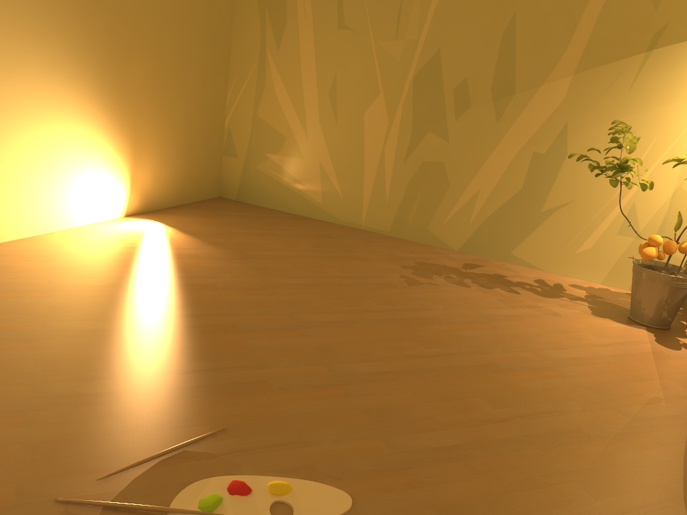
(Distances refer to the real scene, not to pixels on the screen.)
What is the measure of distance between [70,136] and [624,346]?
2.53 m

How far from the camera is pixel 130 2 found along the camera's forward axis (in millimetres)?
2844

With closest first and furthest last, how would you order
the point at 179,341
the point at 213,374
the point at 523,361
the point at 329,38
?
the point at 213,374 < the point at 179,341 < the point at 523,361 < the point at 329,38

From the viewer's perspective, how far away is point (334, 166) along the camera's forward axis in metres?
3.59

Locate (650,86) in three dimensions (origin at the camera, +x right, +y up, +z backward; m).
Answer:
(1.49, 0.83, -2.88)

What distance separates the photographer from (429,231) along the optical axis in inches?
136

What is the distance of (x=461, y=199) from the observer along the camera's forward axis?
11.0 feet

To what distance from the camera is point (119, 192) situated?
10.1 feet

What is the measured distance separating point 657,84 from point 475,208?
3.49 feet

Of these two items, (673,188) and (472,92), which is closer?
(673,188)

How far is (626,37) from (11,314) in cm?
289

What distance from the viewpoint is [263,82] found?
365cm

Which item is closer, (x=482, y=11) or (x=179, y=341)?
(x=179, y=341)

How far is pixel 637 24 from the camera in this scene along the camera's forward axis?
2844 millimetres

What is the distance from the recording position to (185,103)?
3399 mm

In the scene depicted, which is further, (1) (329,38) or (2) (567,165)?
(1) (329,38)

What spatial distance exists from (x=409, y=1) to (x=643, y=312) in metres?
1.98

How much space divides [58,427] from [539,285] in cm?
230

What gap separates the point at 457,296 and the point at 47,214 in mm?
1875

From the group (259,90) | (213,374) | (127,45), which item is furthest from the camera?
(259,90)

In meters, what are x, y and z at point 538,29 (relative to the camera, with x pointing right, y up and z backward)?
(0.99, 1.15, -3.01)

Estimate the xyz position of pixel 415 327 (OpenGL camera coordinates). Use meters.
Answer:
(0.27, -0.26, -2.22)

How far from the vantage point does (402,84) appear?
10.9 ft
